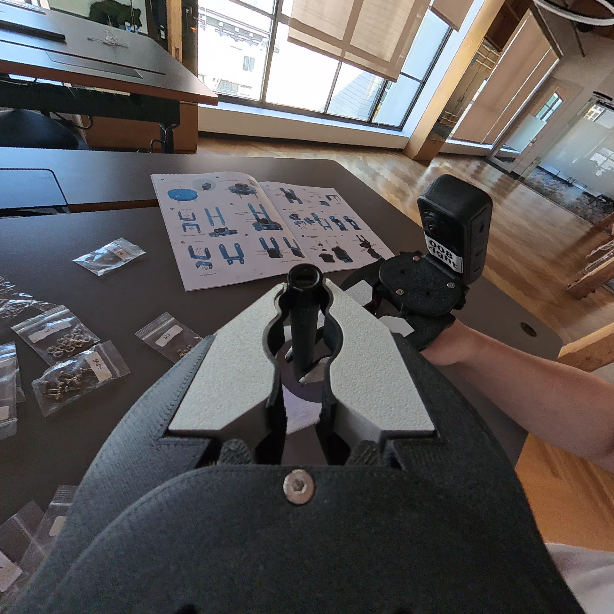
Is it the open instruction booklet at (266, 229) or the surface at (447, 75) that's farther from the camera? The surface at (447, 75), it's more distant.
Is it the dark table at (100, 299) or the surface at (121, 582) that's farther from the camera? The dark table at (100, 299), it's more distant.
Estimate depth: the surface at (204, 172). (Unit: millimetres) Roughly 518 mm from the viewpoint.
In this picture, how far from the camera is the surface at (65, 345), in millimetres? 240 mm, roughly.
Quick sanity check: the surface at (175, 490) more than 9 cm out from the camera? No.
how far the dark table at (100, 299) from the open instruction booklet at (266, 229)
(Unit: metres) Just about 0.255 m.
